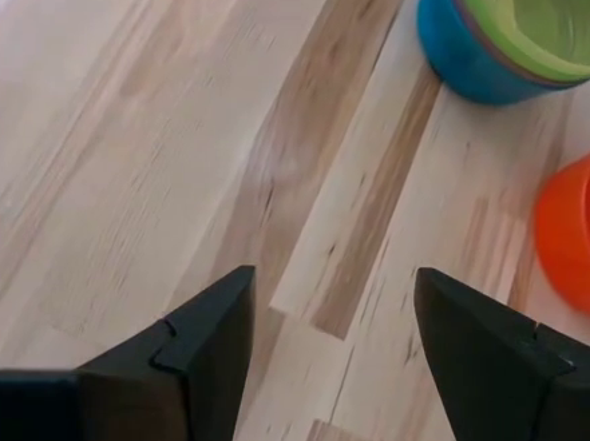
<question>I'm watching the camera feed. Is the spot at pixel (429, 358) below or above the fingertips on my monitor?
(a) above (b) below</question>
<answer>b</answer>
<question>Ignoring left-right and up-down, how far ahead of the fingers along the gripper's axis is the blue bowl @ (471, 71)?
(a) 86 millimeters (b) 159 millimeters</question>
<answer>b</answer>
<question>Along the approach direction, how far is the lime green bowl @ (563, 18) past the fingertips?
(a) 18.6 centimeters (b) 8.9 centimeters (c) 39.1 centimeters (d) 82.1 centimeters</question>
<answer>a</answer>
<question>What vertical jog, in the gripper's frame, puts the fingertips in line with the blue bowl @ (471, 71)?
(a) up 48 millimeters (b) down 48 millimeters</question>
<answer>a</answer>
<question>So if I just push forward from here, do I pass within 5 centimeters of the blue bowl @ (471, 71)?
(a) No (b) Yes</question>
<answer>a</answer>
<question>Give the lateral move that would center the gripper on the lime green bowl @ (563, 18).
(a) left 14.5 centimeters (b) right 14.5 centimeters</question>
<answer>b</answer>
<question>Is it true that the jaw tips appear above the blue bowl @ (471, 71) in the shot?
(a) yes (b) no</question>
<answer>b</answer>
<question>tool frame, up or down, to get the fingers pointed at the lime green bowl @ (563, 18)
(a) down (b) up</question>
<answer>b</answer>
